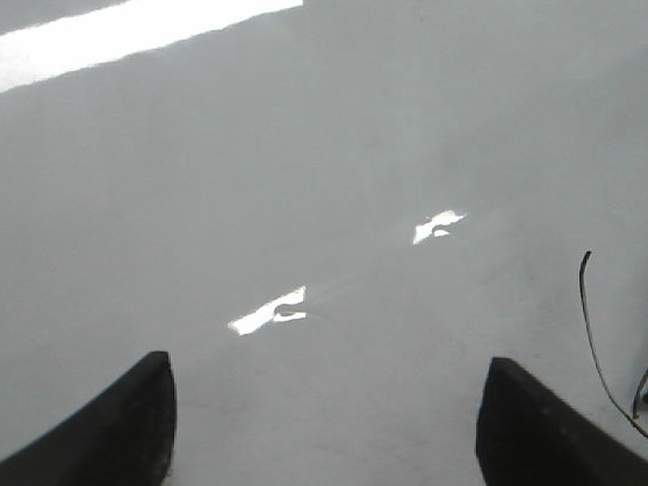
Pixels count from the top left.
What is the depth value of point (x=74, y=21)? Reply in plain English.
Measured from the camera, point (x=74, y=21) is 0.198 metres away.
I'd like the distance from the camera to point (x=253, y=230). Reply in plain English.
Seen from the camera, point (x=253, y=230) lies at a depth of 0.212 metres.
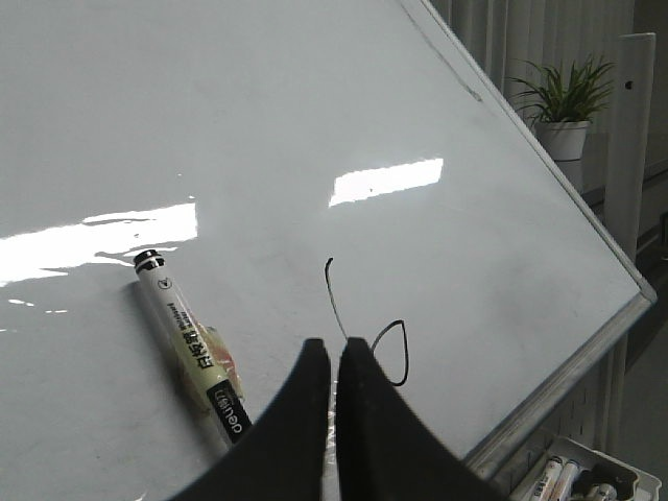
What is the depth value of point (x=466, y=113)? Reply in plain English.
Measured from the camera, point (x=466, y=113) is 0.601 metres away.
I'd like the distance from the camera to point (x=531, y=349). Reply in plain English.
Seen from the camera, point (x=531, y=349) lies at a depth of 0.426 metres.
